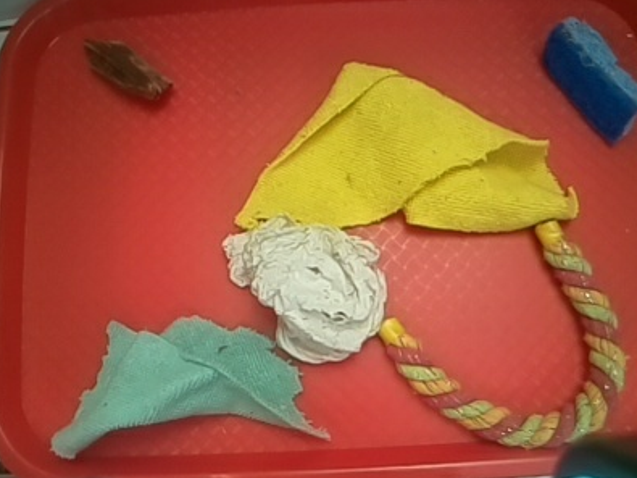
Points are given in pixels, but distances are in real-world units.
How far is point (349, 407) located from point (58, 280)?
18.0 centimetres

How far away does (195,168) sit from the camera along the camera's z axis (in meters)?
0.32

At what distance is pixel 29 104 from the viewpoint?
0.33 m

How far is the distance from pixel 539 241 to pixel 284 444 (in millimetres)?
180

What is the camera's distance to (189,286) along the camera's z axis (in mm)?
300

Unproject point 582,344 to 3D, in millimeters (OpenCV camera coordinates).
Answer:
(146, 57, 278)

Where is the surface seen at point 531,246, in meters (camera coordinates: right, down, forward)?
(0.119, 0.003, 0.292)

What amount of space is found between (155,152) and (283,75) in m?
0.09

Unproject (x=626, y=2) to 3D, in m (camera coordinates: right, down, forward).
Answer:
(0.191, -0.149, 0.324)

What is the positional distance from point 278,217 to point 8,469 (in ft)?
0.65

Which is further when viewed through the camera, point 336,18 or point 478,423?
point 336,18

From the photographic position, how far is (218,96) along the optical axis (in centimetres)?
32.6

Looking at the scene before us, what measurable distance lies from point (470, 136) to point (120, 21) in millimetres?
226

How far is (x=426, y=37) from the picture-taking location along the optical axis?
1.079 ft

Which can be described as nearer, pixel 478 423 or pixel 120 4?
pixel 478 423

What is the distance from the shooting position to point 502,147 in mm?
291

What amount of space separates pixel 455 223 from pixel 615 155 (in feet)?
0.36

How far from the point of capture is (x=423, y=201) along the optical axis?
29.2 cm

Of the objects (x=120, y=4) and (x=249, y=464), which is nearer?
(x=249, y=464)

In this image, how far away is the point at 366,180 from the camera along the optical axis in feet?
0.97

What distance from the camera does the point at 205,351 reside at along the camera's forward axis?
0.28m
